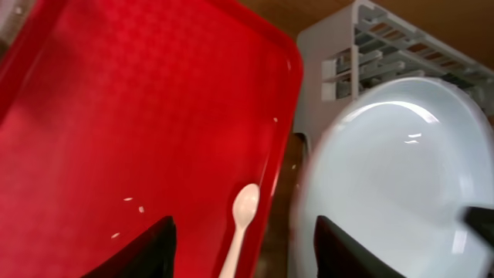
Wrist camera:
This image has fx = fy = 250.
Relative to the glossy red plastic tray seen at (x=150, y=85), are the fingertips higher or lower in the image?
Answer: Lower
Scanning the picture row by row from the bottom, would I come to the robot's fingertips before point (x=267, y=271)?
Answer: No
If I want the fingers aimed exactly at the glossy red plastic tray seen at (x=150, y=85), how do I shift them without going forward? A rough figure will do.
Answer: Left: 11 cm, then up: 0 cm
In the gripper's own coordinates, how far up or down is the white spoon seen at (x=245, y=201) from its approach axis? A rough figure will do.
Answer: Down: 14 cm
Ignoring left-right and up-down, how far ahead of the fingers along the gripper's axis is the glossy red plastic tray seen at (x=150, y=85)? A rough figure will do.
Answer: 21 cm
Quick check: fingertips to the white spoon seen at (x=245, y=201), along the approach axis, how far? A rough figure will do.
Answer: 18 cm
